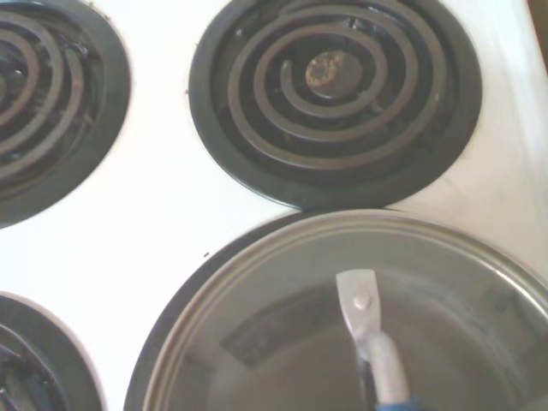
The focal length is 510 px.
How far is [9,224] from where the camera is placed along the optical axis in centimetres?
31.8

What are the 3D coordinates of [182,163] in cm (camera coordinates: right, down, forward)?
(-6.3, -2.8, 32.8)

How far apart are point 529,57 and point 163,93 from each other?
24.3 cm

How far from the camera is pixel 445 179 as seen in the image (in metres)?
0.315

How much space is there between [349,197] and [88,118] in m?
0.178

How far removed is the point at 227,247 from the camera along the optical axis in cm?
30.7

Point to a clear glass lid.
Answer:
(359, 317)

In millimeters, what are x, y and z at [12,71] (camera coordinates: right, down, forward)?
(-182, -93, 351)

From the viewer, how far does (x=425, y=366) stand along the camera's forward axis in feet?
0.862

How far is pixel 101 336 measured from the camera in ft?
0.955

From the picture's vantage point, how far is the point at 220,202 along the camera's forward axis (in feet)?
1.042

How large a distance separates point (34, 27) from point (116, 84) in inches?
2.83

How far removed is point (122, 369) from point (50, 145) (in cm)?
14.9

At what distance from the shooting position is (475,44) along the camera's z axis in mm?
347

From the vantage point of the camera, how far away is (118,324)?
0.962 ft
